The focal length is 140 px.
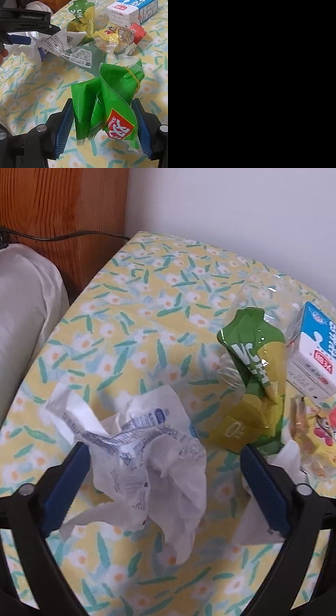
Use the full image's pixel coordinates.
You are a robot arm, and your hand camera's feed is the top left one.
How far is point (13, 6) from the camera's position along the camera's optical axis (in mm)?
432

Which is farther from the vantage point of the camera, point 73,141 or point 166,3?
point 166,3

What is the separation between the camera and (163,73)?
0.176 m

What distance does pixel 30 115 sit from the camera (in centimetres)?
21.0

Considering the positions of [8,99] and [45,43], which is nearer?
[45,43]

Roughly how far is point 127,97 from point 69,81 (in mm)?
129

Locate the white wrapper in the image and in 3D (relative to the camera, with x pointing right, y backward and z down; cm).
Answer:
[60, 41], at (-3.6, -19.9, -6.2)

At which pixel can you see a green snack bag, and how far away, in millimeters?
[110, 99], 96 millimeters

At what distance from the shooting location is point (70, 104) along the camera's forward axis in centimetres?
10.9

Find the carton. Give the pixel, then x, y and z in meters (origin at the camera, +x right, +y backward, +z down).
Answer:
(133, 9), at (0.089, -0.219, -0.135)

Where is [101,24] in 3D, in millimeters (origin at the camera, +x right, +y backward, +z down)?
(37, -291, -134)

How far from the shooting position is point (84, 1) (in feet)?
0.874

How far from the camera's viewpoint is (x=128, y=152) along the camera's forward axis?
139 mm

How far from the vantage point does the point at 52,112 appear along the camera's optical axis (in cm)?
20.1

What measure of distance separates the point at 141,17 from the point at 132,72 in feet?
0.595

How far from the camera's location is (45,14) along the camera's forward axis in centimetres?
17.1

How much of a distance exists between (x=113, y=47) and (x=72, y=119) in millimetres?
135

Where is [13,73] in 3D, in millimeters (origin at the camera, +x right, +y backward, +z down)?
(-162, -289, -19)

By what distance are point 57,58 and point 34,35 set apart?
0.072m

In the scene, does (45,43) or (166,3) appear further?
(166,3)
